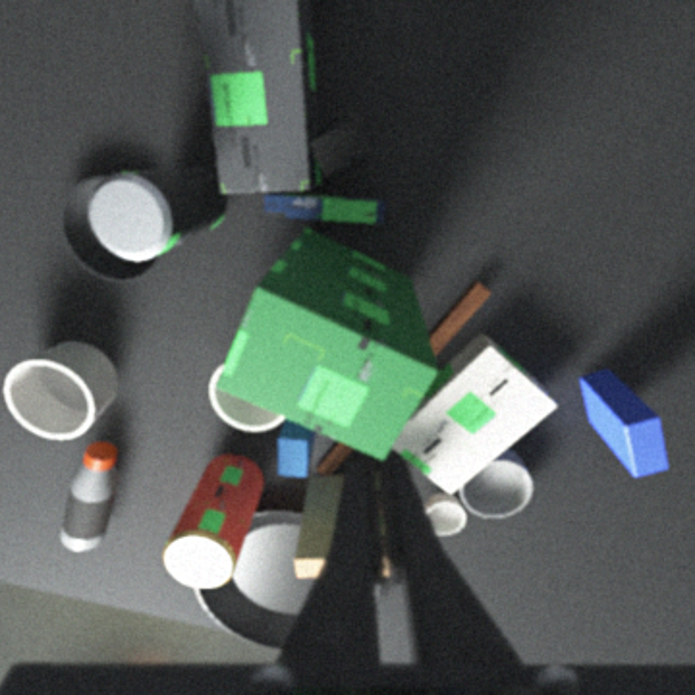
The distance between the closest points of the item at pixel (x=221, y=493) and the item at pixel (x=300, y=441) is 5.5 centimetres.
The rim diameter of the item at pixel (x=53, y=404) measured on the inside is 7.6 centimetres.
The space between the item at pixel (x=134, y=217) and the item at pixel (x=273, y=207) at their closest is 3.7 centimetres.
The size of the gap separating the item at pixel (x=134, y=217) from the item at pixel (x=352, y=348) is 7.0 centimetres.
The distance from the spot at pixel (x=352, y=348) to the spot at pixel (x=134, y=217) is 16.5 centimetres.
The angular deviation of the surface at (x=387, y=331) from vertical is 0 degrees.
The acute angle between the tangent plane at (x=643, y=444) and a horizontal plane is 0 degrees.
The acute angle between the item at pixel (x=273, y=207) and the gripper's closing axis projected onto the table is 2 degrees.
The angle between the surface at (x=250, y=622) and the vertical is 58 degrees.
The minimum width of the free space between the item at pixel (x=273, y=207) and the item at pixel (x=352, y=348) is 1.1 centimetres.
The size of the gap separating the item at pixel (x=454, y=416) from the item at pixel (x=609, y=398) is 3.4 centimetres.
